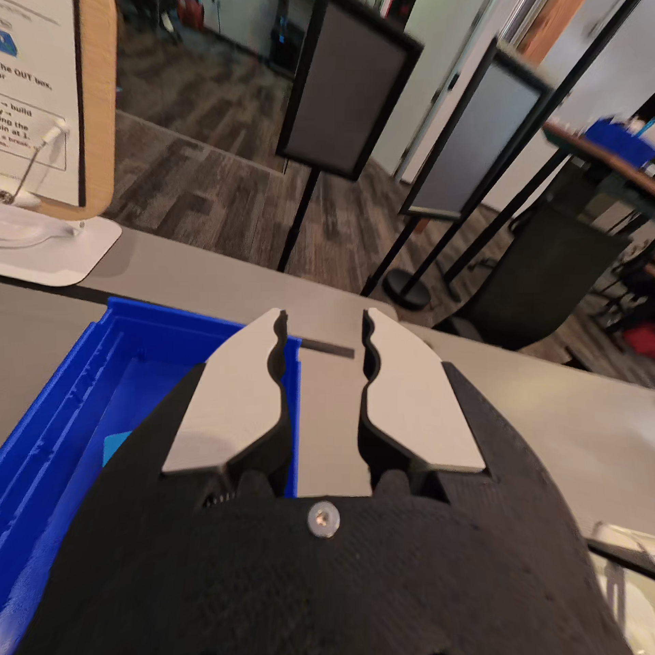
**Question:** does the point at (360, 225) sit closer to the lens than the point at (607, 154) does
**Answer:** No.

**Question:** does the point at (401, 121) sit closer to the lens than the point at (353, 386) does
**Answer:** No.

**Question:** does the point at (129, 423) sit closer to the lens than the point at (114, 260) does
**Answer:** Yes.

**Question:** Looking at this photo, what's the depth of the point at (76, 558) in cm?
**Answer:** 4.8 cm.

